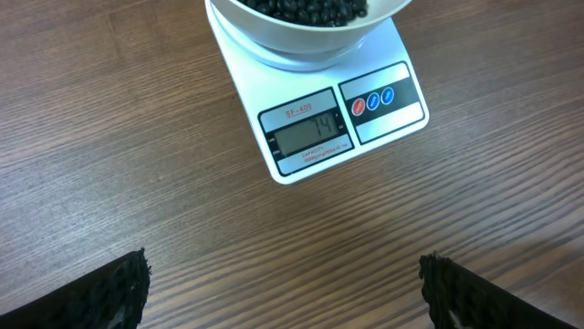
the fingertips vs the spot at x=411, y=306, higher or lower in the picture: higher
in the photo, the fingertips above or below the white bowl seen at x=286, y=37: below
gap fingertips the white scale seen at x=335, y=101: 18 cm
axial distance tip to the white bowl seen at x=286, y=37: 12 cm
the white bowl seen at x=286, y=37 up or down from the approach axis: up
